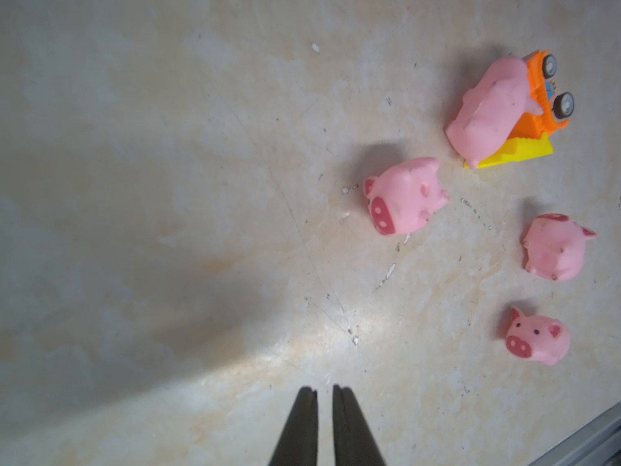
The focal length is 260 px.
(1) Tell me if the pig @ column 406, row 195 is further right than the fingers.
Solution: yes
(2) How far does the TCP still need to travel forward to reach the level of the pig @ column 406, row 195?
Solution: ~5.0 cm
